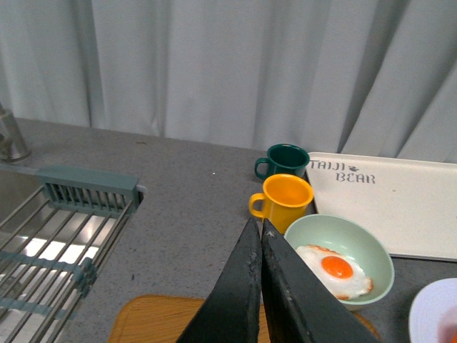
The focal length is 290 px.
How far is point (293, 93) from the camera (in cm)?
56.4
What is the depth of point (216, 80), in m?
0.569
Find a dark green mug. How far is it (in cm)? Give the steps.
Location: (286, 158)
Edges: (255, 163), (309, 159)
Size in pixels = sqrt((309 - 255)^2 + (163 - 159)^2) = 54 px
True size ≈ 9.4 cm
Depth = focal length * true size / size in pixels = 290 * 9.4 / 54 = 50.5 cm
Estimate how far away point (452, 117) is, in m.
0.542
